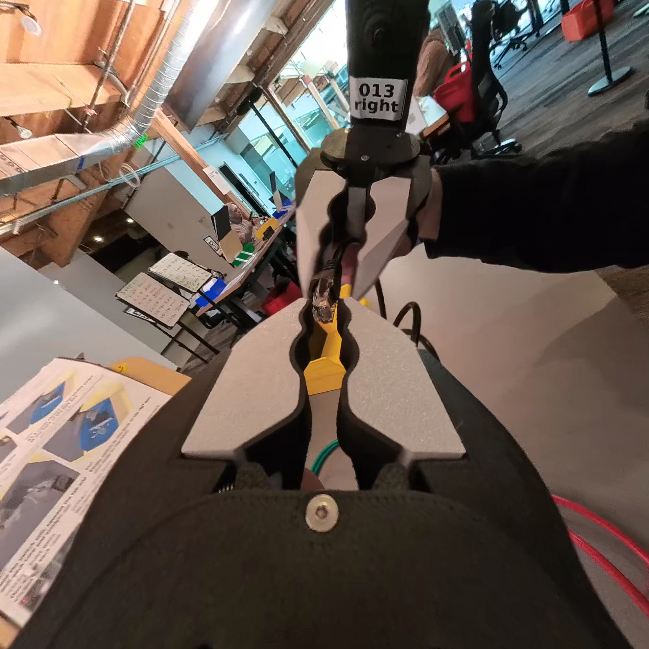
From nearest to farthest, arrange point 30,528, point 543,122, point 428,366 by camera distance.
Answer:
1. point 428,366
2. point 30,528
3. point 543,122

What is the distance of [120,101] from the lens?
3.782m

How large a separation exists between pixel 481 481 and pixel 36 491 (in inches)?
22.67

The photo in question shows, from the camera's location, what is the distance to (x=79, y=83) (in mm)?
3148

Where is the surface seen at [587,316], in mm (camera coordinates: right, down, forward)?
(323, -9, 334)

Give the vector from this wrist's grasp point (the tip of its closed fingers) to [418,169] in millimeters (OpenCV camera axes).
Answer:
(64, -95, 44)

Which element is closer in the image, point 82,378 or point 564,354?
point 564,354

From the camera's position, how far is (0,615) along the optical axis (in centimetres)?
31.0

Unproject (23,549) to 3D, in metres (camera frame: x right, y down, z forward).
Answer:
(-0.380, 0.283, 0.343)

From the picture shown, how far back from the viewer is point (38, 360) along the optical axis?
3.405m

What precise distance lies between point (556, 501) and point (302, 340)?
0.292 meters

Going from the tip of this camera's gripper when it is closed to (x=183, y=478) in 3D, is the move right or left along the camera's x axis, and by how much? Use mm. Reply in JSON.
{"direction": "left", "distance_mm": 30}

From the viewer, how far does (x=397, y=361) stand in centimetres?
8.8

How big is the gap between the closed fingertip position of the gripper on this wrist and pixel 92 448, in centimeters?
49.2

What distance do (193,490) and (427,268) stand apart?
64.9cm

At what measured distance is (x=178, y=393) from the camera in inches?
3.04

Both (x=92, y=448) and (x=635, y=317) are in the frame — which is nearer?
(x=635, y=317)

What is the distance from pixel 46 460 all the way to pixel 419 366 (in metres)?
0.573

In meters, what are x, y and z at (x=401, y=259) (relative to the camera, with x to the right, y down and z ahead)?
(0.209, -0.177, 0.738)

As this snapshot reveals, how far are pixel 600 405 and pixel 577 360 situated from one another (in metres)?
0.057

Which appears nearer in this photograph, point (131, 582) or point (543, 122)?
point (131, 582)

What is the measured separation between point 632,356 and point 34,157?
437.8cm

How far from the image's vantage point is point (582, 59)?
106.13 inches

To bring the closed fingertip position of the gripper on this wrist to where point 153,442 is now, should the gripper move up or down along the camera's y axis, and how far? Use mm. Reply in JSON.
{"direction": "down", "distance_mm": 39}

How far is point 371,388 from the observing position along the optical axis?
3.09 inches

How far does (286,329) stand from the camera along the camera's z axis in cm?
10.3

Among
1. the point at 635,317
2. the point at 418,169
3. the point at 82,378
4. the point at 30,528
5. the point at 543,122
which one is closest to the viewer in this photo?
the point at 418,169
